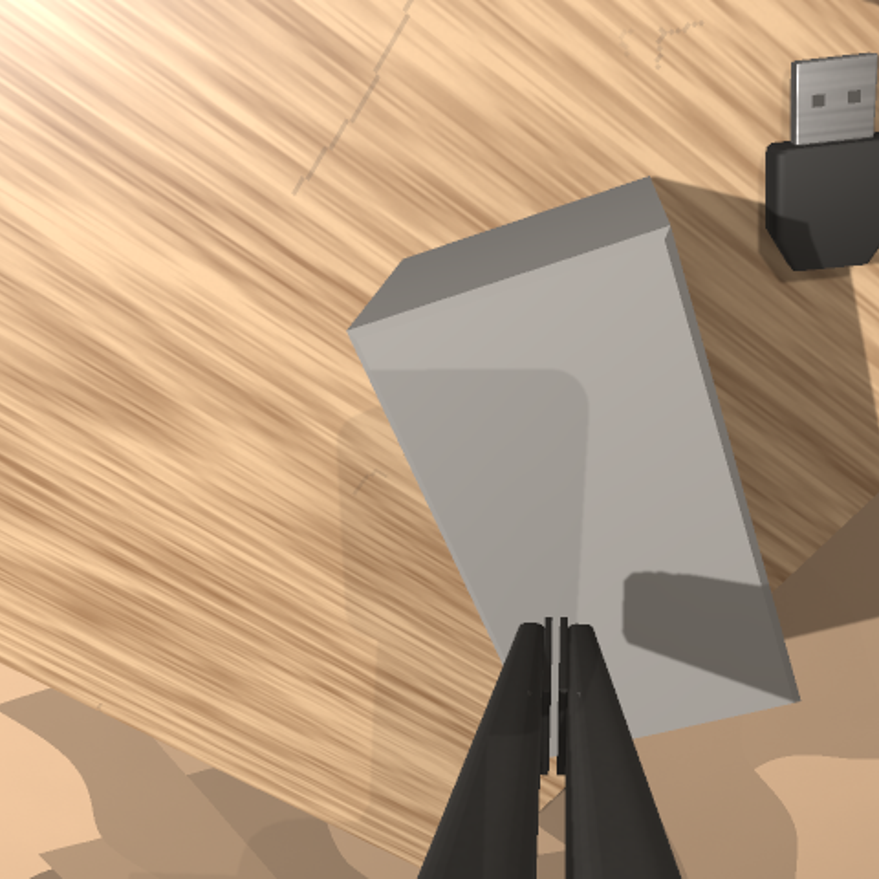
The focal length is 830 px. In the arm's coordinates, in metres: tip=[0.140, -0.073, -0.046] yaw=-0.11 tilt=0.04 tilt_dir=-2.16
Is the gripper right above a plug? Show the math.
Plug: pixel (832, 167)
Spot straight below the gripper: (559, 582)
Gap right in the image ~ 0.041 m
Gap up in the image ~ 0.057 m
Image right, in the arm's axes = (cos(yaw), sin(yaw)) = (cos(-0.11), sin(-0.11)) = (0.994, -0.110)
Image up, in the arm's axes = (-sin(yaw), cos(yaw)) = (0.110, 0.994)
Move = gap right * image right + gap up * image up = 0.041 * (0.994, -0.110) + 0.057 * (0.110, 0.994) = (0.047, 0.052) m
Goal = tip + move = (0.140, -0.073) + (0.047, 0.052) = (0.187, -0.021) m
Length of the move = sqrt(0.047**2 + 0.052**2) = 0.070 m
Lined up (within 0.02 m)? 0.070 >= 0.02, so no
